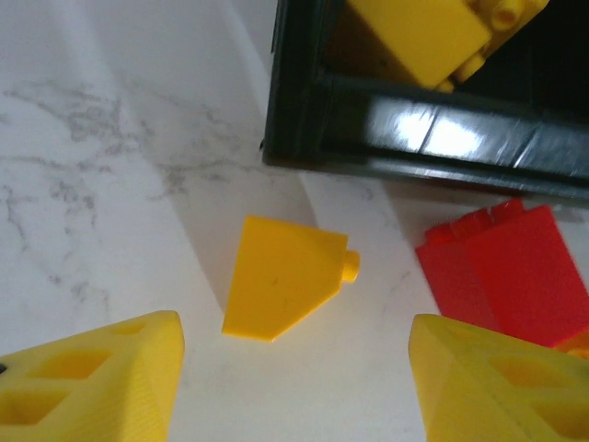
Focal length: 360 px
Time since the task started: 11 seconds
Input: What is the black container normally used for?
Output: It is normally used for holding and storing small items.
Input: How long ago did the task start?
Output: 11 seconds ago
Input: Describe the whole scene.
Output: A gripper with two yellow fingers is held over a white marble-patterned surface, with a yellow sloped toy brick lying between the fingers. A red brick sits to the right, and a black bin at the top right has yellow pieces inside.
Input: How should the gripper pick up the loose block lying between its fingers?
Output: Grip it gently by opposite sides.
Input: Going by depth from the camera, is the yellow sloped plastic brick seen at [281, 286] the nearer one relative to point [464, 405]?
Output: no
